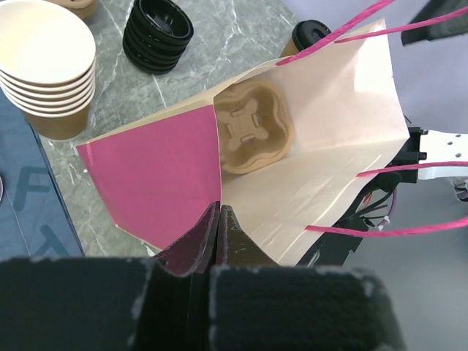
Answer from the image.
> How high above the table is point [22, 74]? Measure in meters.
0.154
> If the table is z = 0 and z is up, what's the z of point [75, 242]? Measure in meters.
0.000
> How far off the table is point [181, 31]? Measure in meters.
0.065
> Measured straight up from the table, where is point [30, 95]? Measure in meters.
0.131
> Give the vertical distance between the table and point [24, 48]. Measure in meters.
0.154
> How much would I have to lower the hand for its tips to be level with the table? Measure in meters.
0.262
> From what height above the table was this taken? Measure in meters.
0.399
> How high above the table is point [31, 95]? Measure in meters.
0.132
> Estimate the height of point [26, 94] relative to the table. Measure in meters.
0.132
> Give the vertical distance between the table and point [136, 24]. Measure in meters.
0.077
